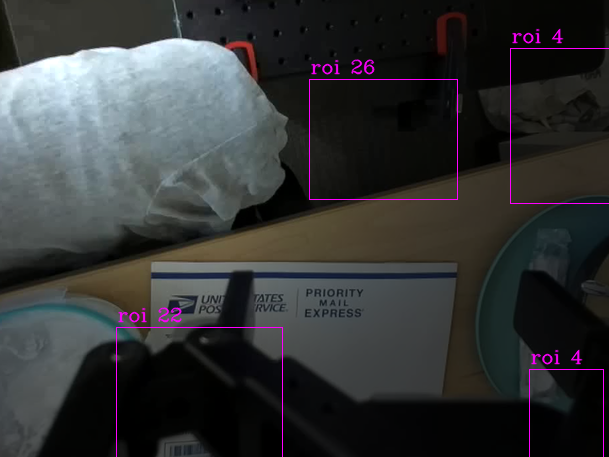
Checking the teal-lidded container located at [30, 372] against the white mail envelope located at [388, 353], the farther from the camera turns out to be the white mail envelope.
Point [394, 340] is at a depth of 20.5 in.
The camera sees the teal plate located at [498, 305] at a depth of 21.5 in.
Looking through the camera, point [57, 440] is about 3.2 in away.
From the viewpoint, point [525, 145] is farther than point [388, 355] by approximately 25.2 in.
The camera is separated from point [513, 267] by 21.3 in.
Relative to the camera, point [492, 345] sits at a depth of 21.7 in.
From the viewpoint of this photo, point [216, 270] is 18.4 in away.
